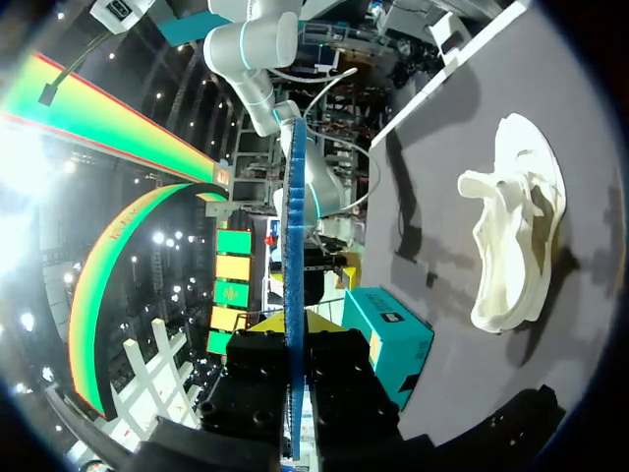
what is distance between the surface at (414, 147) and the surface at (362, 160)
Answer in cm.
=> Around 242 cm
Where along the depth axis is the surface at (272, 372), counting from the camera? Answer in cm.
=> Around 7 cm
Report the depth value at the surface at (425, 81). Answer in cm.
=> Around 130 cm
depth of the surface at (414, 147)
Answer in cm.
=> Around 53 cm
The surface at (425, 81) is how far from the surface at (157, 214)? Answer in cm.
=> Around 588 cm
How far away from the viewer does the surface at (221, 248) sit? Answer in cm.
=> Around 681 cm
